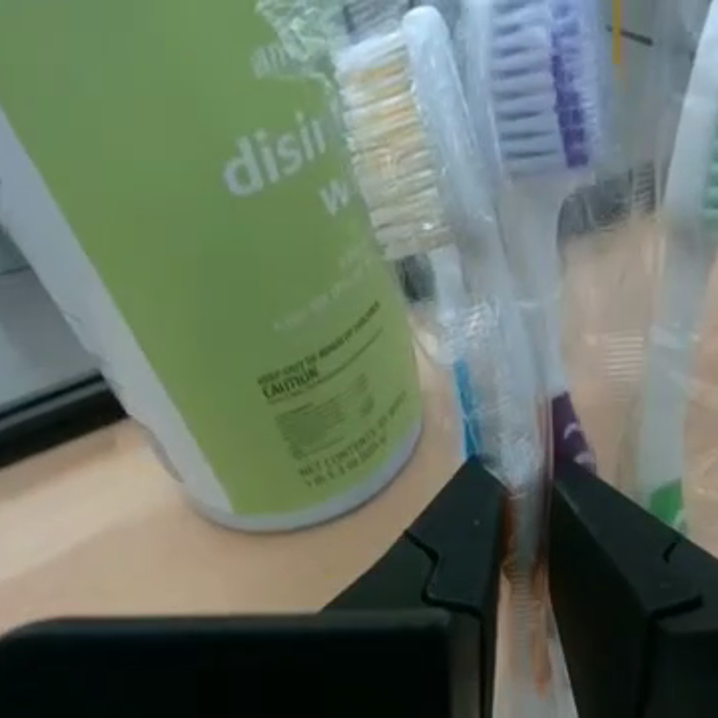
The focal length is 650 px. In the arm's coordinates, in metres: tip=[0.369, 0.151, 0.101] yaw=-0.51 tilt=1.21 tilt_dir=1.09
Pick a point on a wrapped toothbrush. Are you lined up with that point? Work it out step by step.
Wrapped toothbrush: pixel (451, 260)
Where the gripper would land, going straight down: (517, 478)
Error right in the image ≈ -0.007 m
Error up in the image ≈ 0.004 m
Image right, in the arm's axes = (cos(yaw), sin(yaw)) = (cos(-0.51), sin(-0.51)) = (0.873, -0.488)
Image up, in the arm's axes = (-sin(yaw), cos(yaw)) = (0.488, 0.873)
Move = error right × image right + error up × image up = -0.007 × (0.873, -0.488) + 0.004 × (0.488, 0.873) = (-0.004, 0.007) m
Target = tip + move = (0.369, 0.151) + (-0.004, 0.007) = (0.365, 0.158) m
Length of the move = √((-0.004)² + 0.007²) = 0.008 m
Lined up (within 0.02 m)? 0.008 < 0.02, so yes
